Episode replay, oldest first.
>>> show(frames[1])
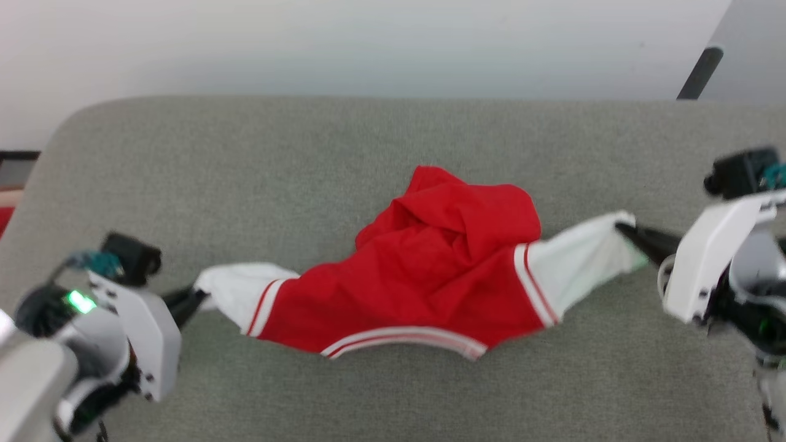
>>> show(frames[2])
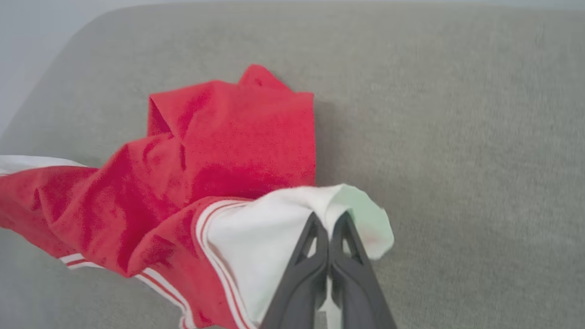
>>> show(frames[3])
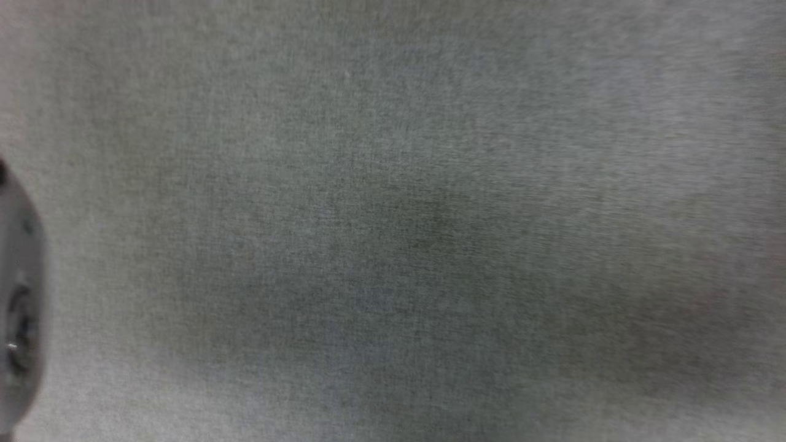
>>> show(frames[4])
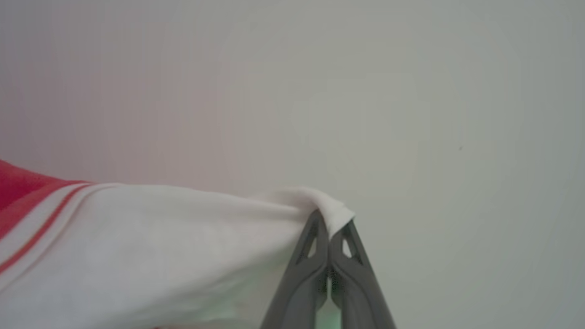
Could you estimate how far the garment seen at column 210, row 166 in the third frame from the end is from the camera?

Its depth is about 20.6 cm.

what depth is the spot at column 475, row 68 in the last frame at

Approximately 25.6 cm.

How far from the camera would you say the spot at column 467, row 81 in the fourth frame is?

25.8 cm or so.

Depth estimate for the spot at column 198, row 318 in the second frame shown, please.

It's about 22.8 cm away.

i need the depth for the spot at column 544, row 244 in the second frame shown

It's about 18.1 cm away.

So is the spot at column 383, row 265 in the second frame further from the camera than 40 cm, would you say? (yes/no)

no

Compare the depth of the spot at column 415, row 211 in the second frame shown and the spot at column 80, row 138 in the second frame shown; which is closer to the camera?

Pretty sure it's the spot at column 415, row 211 in the second frame shown.

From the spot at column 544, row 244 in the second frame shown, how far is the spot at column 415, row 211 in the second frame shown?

About 8.4 cm, straight-line.

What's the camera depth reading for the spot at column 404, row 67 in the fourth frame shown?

26.4 cm or so.

